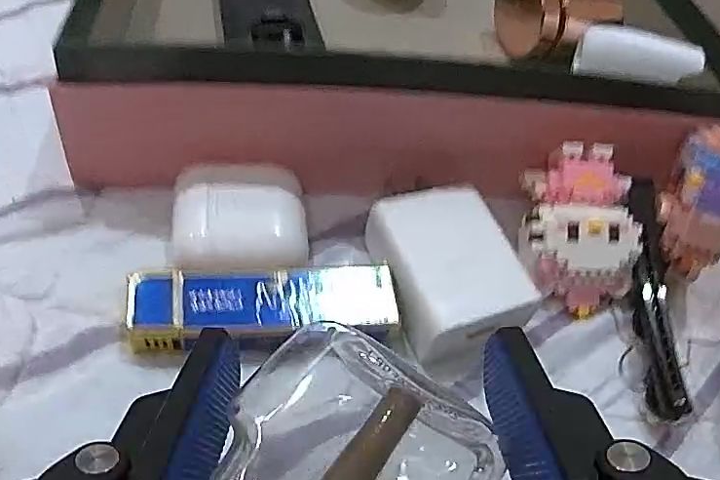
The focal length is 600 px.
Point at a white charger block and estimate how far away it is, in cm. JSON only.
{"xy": [454, 273], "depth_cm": 17.9}
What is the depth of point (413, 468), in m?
0.106
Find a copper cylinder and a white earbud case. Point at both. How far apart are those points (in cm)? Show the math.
Copper cylinder: pixel (551, 10), depth ≈ 26.1 cm
White earbud case: pixel (240, 215), depth ≈ 18.3 cm
Difference across the image ≈ 15.6 cm
Depth difference = 26.1 − 18.3 = 7.8 cm
Total distance = √(difference across the image² + depth difference²) = √(15.6² + 7.8²) = 17.4 cm
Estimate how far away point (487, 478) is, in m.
0.108
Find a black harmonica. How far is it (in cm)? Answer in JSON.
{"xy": [659, 327], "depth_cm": 18.2}
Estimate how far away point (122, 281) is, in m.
0.177
